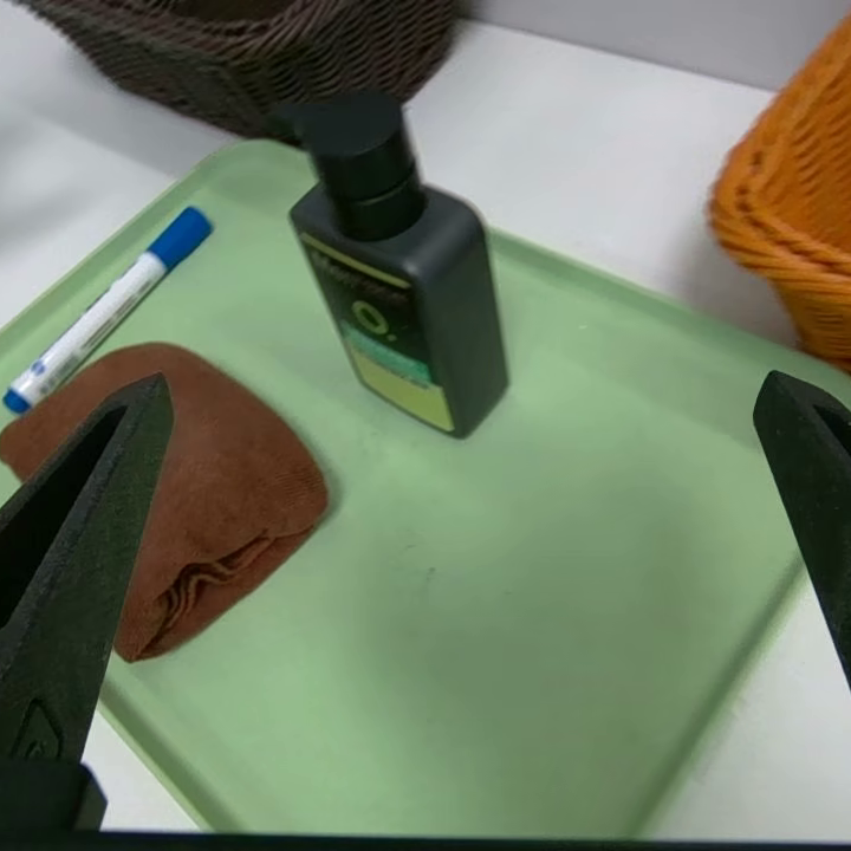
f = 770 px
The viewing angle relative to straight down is 36°.
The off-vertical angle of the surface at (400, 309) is 0°.
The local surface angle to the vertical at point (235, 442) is 67°.
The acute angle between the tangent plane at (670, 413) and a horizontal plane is 1°.
